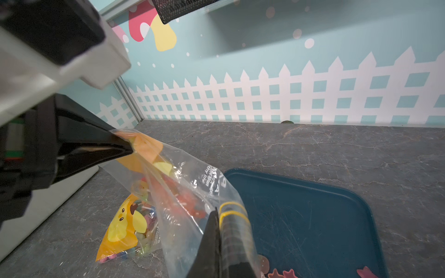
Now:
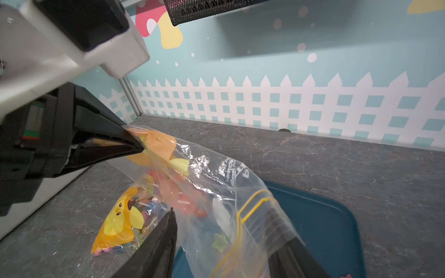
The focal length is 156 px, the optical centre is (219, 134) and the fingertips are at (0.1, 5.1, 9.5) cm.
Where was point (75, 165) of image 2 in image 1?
[64, 174]
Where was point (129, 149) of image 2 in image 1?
[119, 152]
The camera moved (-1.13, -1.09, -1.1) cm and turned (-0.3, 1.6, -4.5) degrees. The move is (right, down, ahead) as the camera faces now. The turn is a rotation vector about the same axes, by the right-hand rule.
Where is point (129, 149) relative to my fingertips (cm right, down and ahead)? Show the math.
In image 1: (119, 152)
Lens distortion: small
With the camera's turn undone = (119, 152) rotated by (0.3, -1.6, 4.5) degrees = (112, 143)
Shift in x = 112 - 129 = -17 px
Pixels from centre = 112 - 219 = -107 px
Depth = (focal length * move right - pixels from centre * move ahead) / shift = (156 * (-1.13) - (-107) * (-1.1)) / (-17) = (-176.28 - 117.7) / (-17) = -293.98 / (-17) = 17.3 cm
Right of the camera = (x - centre x) * depth / focal length = (129 - 219) * 17.3 / 156 = -10.0 cm
Down from the camera = (y - centre y) * depth / focal length = (149 - 134) * 17.3 / 156 = 1.7 cm
Offset = (right, down, depth) - fingertips = (-10.0, 1.7, 17.3) - (0.1, 5.1, 9.5) = (-10.1, -3.4, 7.8) cm
Between the fingers? no
